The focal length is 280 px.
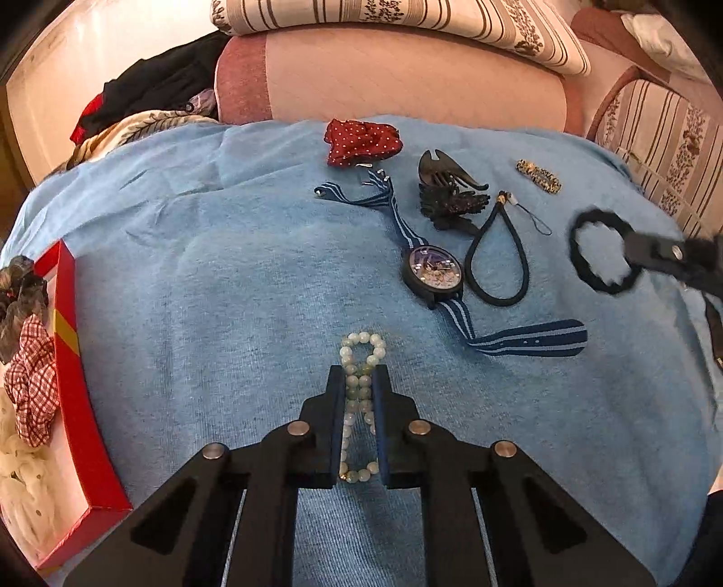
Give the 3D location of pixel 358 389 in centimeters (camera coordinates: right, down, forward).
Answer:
(-0.1, 3.9, 12.2)

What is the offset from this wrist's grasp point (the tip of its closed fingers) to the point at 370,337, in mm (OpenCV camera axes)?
(6, -17, 13)

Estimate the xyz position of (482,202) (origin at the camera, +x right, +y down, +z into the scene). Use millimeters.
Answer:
(91, -75, 182)

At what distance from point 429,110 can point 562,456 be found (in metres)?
0.511

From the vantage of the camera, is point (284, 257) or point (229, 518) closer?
point (229, 518)

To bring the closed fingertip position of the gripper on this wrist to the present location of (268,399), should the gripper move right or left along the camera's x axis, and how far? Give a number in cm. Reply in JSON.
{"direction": "left", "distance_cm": 4.4}

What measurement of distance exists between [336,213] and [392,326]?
9.8 cm

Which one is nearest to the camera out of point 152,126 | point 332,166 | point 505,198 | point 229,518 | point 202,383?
point 229,518

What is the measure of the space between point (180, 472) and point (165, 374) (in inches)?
3.52

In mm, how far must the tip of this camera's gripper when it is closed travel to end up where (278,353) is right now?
43

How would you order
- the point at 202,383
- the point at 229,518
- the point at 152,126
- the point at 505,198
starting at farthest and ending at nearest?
the point at 152,126 > the point at 505,198 > the point at 202,383 > the point at 229,518

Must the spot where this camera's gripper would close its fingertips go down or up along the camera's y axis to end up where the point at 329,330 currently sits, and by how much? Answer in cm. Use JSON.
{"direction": "up", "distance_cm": 2.0}

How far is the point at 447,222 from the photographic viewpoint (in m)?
0.205

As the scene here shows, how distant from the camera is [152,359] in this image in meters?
0.125

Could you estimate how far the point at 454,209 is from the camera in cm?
19.2

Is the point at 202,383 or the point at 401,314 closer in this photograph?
the point at 202,383

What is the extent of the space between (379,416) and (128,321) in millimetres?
169

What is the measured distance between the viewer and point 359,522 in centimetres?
9.3

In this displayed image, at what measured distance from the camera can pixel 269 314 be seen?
149mm

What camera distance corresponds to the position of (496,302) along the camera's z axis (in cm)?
16.5

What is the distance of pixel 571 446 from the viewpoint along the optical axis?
0.108m

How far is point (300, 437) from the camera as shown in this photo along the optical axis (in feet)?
0.239

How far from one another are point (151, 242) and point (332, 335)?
0.569ft

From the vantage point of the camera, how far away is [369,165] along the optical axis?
8.27 inches

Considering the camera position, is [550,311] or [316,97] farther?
[316,97]

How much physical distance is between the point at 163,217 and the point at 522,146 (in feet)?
1.646

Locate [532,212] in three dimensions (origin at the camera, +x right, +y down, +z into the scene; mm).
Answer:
(174, -90, 228)
